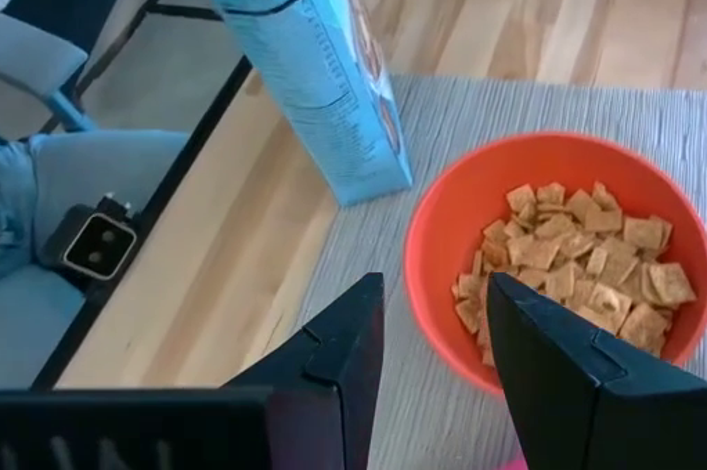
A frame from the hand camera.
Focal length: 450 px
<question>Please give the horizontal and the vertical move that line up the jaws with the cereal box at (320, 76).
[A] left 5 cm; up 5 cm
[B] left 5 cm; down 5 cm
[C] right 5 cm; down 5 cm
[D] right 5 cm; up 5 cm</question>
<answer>A</answer>
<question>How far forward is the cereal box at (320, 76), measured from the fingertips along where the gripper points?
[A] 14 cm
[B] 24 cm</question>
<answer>A</answer>
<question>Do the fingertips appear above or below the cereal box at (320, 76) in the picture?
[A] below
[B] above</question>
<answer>A</answer>
